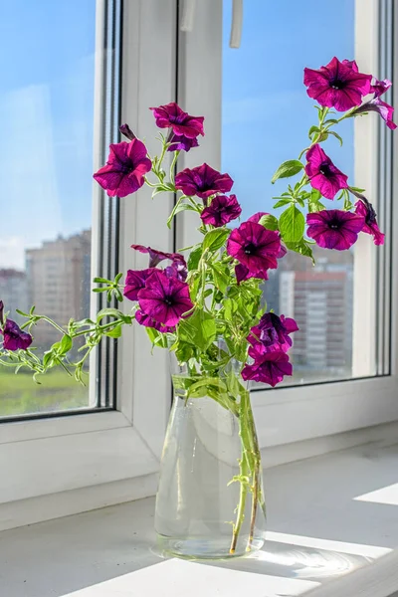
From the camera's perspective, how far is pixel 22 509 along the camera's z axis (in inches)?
38.0

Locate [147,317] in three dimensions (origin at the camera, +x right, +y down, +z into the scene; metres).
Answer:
(-0.05, 0.02, 0.77)

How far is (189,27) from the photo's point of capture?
44.6 inches

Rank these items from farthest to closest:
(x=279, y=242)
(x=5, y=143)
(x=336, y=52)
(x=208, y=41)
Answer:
1. (x=336, y=52)
2. (x=208, y=41)
3. (x=5, y=143)
4. (x=279, y=242)

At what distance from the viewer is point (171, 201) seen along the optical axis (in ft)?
3.75

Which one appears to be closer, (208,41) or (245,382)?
(245,382)

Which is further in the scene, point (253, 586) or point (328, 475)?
point (328, 475)

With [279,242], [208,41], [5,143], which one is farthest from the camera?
[208,41]

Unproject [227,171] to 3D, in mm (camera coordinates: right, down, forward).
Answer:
(46, -207, 1301)

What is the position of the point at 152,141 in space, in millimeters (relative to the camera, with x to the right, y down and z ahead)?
(-65, -219, 1113)

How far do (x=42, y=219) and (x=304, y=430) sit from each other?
630 mm

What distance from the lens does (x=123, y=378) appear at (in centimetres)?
109

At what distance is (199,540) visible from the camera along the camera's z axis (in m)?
0.82

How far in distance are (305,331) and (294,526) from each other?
59 cm

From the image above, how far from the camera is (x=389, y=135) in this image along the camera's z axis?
1659 millimetres

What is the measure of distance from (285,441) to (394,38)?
884 mm

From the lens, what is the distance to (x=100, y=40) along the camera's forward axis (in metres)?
1.08

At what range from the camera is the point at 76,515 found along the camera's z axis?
102cm

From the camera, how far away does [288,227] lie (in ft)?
2.62

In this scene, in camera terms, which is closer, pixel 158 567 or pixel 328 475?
pixel 158 567

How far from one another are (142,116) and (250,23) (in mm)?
368

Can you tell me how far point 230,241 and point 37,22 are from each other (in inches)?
18.0

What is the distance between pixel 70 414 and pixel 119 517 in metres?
0.15
